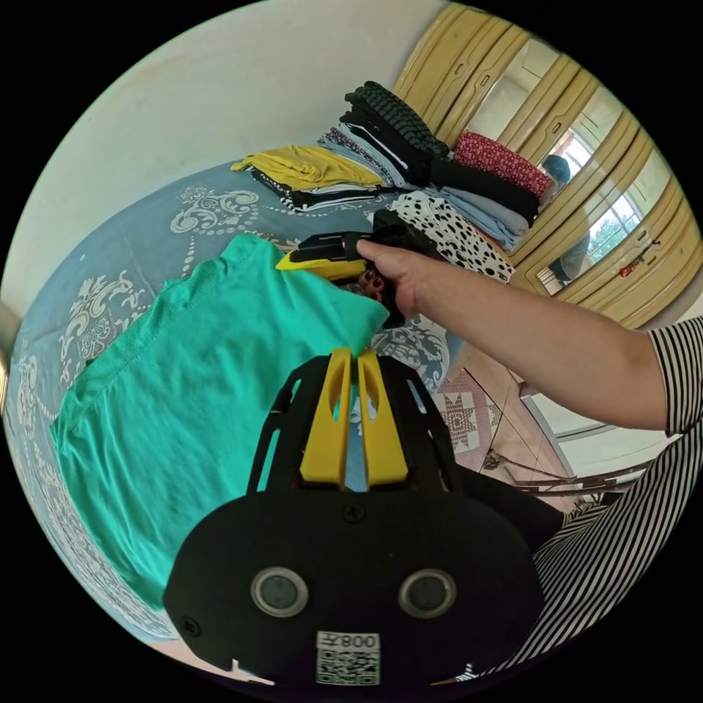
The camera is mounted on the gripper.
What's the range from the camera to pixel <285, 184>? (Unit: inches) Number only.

15.8

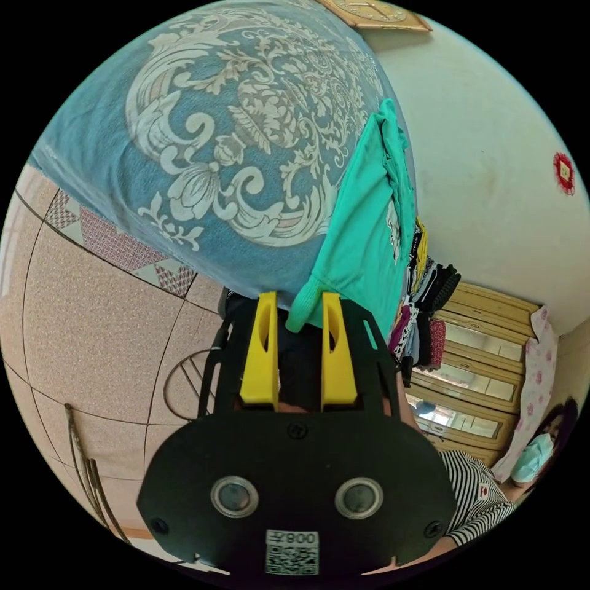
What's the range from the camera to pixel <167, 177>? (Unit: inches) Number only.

2.5

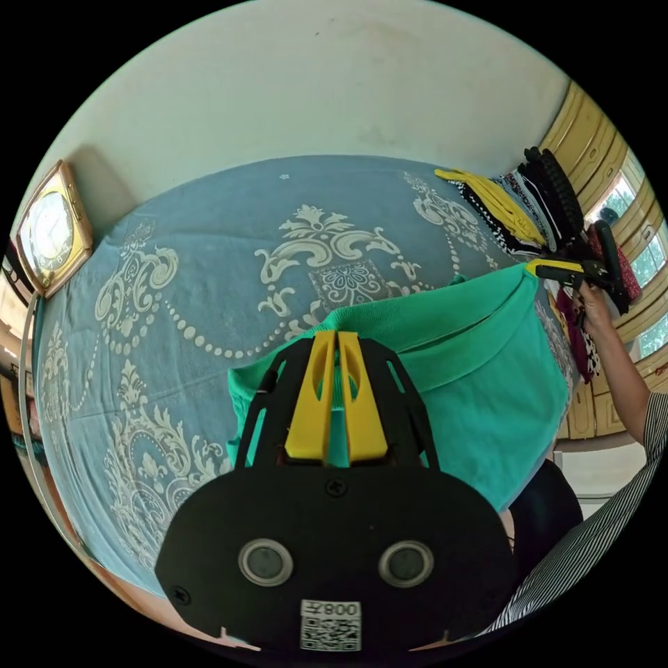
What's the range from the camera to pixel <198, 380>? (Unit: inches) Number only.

8.4

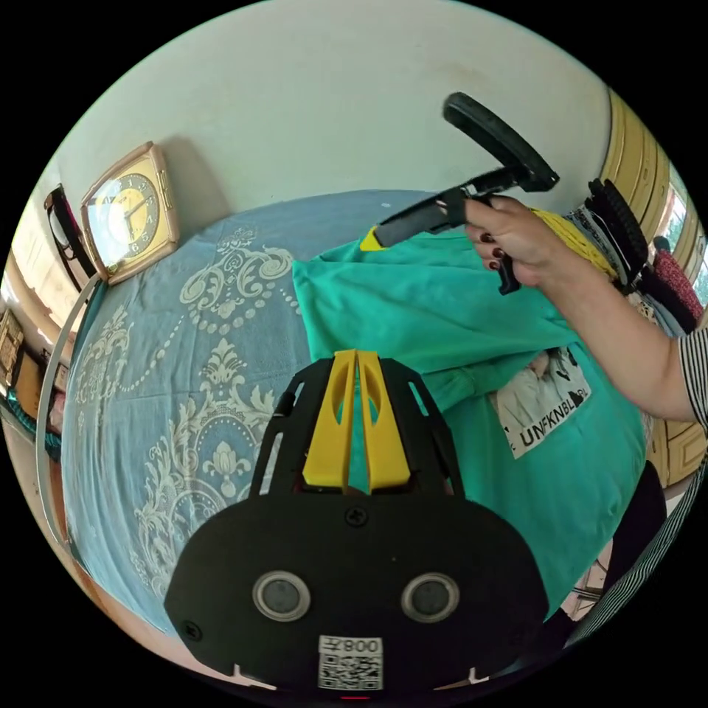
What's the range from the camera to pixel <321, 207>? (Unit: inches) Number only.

17.3

